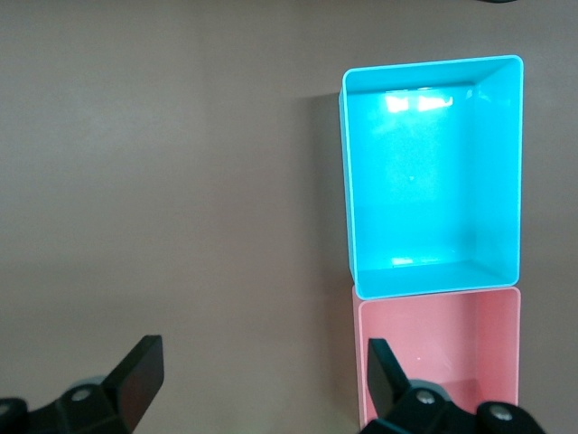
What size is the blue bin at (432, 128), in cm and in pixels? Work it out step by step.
True size ~ 32.2 cm
Opposite edges: (429, 62), (444, 290)
Apparent size = sqrt((444 - 429)**2 + (290 - 62)**2) = 228 px
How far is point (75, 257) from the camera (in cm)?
59.1
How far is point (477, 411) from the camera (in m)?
0.10
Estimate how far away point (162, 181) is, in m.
0.57
